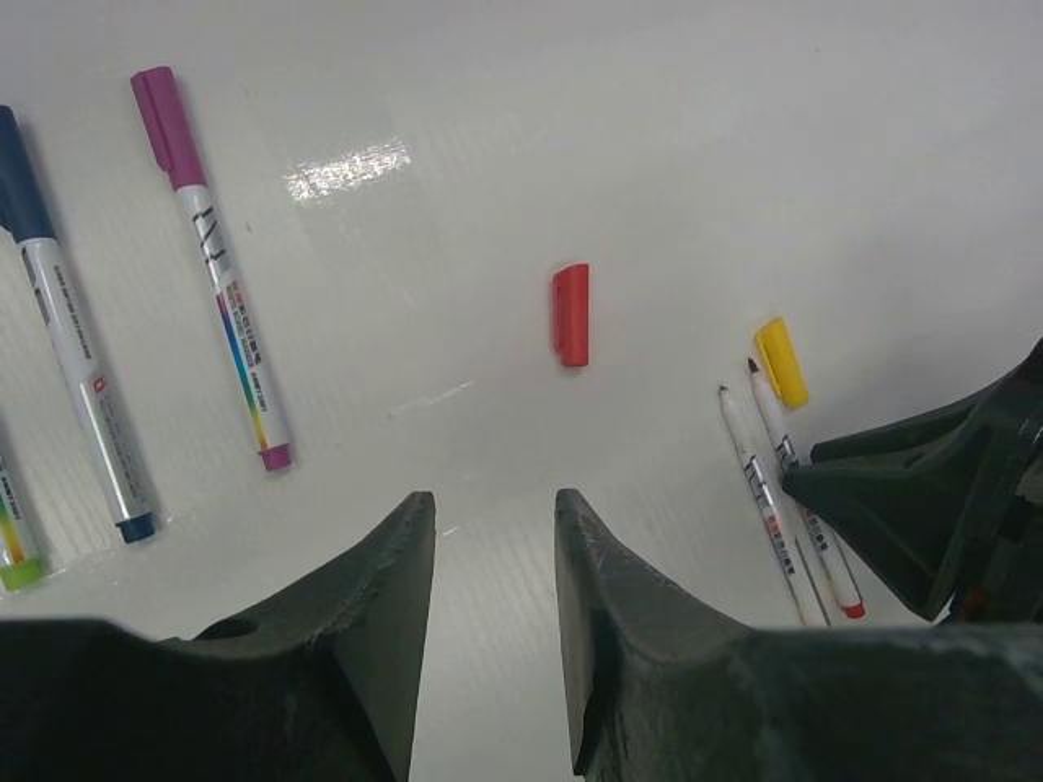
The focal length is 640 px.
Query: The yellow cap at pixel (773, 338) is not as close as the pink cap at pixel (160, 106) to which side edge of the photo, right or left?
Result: left
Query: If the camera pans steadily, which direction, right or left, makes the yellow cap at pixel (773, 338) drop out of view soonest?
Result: left
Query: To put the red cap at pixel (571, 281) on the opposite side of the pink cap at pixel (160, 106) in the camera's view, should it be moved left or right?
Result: left
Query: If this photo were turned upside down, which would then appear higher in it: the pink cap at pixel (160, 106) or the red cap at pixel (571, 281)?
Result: the red cap
